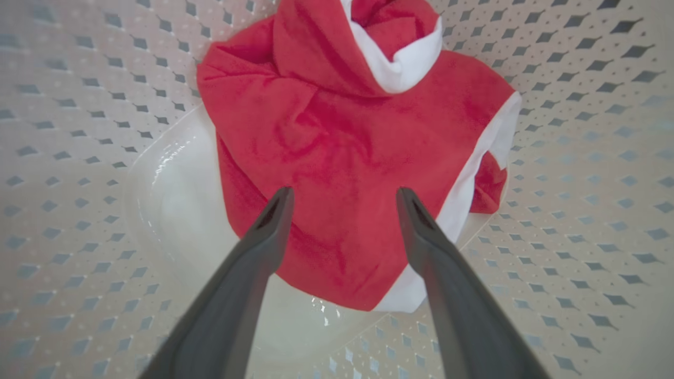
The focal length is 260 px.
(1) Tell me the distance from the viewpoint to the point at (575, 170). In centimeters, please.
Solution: Approximately 13.2 cm.
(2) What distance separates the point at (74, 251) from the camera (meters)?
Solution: Approximately 0.115 m.
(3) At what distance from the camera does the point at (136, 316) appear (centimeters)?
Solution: Approximately 12.5 cm.
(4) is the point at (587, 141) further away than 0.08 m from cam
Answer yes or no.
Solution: Yes.
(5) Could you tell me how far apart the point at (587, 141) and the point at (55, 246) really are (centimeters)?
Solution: Approximately 26.3 cm.
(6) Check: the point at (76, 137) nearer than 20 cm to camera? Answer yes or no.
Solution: Yes.
